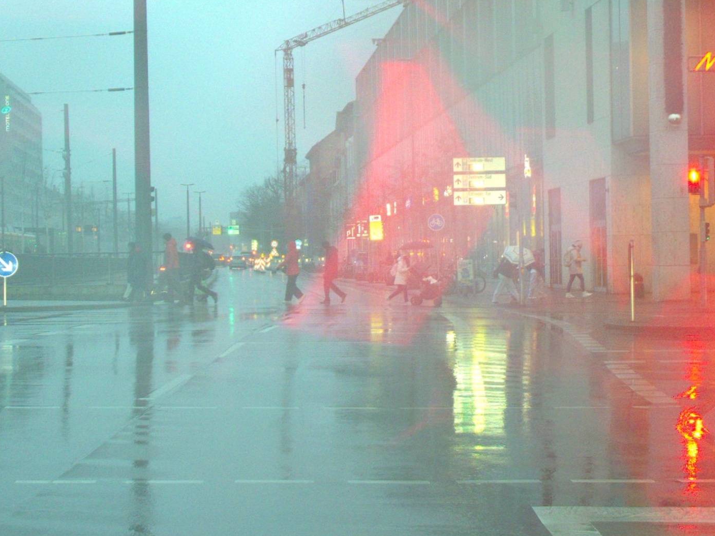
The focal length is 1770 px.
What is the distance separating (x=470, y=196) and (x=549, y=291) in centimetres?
414

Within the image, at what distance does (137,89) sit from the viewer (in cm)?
4874

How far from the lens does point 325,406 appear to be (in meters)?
60.1

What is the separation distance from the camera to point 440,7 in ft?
195

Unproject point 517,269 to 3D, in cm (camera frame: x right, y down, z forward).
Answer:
(456, 3, 5073)

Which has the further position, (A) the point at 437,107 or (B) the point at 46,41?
(A) the point at 437,107

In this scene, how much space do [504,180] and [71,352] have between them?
21.5m

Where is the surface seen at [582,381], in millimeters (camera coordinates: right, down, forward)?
(7530, 3779, 59423)

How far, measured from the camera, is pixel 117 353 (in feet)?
140

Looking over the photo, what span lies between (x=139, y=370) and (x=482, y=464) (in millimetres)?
19894

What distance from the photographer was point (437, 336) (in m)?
60.1

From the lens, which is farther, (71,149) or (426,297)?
(426,297)

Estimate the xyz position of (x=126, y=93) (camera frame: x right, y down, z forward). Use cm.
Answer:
(-555, -418, 4254)

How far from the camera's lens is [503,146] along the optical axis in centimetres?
5976

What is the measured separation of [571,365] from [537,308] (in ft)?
7.30

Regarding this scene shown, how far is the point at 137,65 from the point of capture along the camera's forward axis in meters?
42.6

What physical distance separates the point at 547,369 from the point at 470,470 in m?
4.24

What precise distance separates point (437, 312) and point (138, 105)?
20011 mm

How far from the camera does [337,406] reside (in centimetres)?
6007

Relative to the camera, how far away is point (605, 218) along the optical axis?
188 ft

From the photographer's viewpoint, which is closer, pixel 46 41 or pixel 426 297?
pixel 46 41
